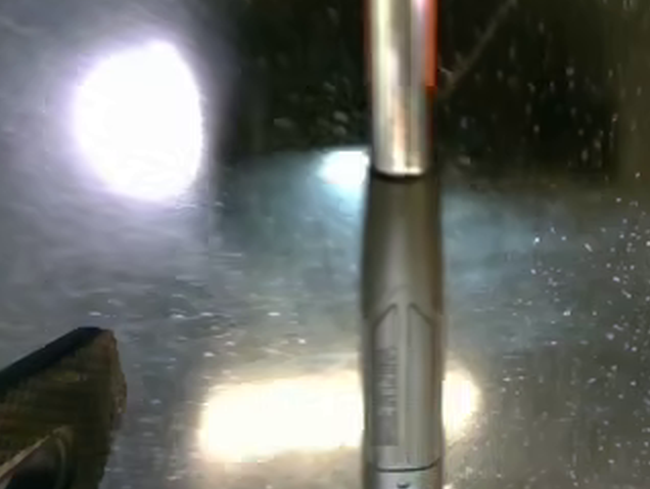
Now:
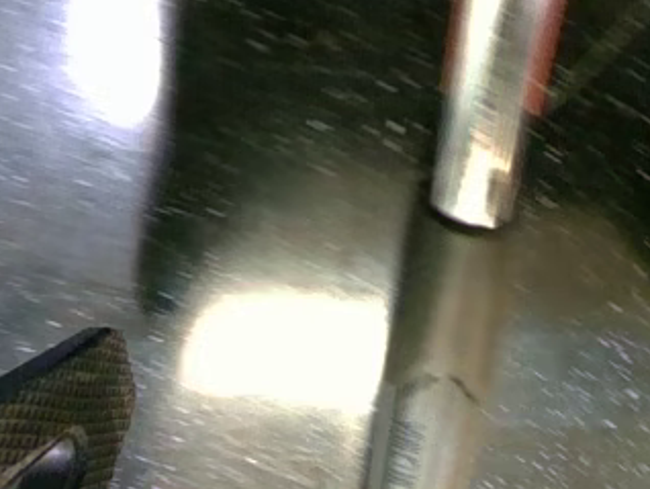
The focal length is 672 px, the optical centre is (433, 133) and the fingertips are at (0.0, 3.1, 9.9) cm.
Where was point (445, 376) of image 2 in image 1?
[405, 304]
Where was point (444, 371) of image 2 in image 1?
[404, 300]
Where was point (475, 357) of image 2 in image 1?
[425, 284]
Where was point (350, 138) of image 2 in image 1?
[308, 130]
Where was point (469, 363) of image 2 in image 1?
[421, 290]
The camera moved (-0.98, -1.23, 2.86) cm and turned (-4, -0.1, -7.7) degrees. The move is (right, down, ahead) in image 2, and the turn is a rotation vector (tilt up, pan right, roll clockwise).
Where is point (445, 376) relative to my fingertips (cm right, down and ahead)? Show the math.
In image 1: (405, 304)
Lens distortion: small
With the camera's turn undone = (405, 304) rotated by (4, 0.1, 7.7) degrees = (387, 250)
Disparity in y = 250 - 376 = -126 px
Pixels from centre = 250 - 133 = 117 px
Depth = (focal length × move down - pixels from centre × move ahead) / disparity = (672 × (-1.23) - 117 × 2.86) / (-126) = (-826.56 - 334.62) / (-126) = -1161.18 / (-126) = 9.2 cm
Right of the camera = (x - centre x) × depth / focal length = (445 - 433) × 9.2 / 672 = 0.2 cm
Down from the camera = (y - centre y) × depth / focal length = (376 - 133) × 9.2 / 672 = 3.3 cm
From the fingertips = (right, down, depth) - fingertips = (0.2, 3.3, 9.2) - (0.0, 3.1, 9.9) = (0.2, 0.2, -0.7) cm
Would the fingertips close on that exact spot? yes
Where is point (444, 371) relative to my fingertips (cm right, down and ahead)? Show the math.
In image 1: (404, 300)
Lens distortion: small
With the camera's turn undone = (404, 300) rotated by (4, 0.1, 7.7) degrees = (387, 246)
Disparity in y = 246 - 371 = -125 px
Pixels from centre = 246 - 133 = 113 px
Depth = (focal length × move down - pixels from centre × move ahead) / disparity = (672 × (-1.23) - 113 × 2.86) / (-125) = (-826.56 - 323.18) / (-125) = -1149.74 / (-125) = 9.2 cm
Right of the camera = (x - centre x) × depth / focal length = (444 - 433) × 9.2 / 672 = 0.2 cm
Down from the camera = (y - centre y) × depth / focal length = (371 - 133) × 9.2 / 672 = 3.3 cm
From the fingertips = (right, down, depth) - fingertips = (0.2, 3.3, 9.2) - (0.0, 3.1, 9.9) = (0.2, 0.2, -0.7) cm
Would the fingertips close on that exact spot? yes
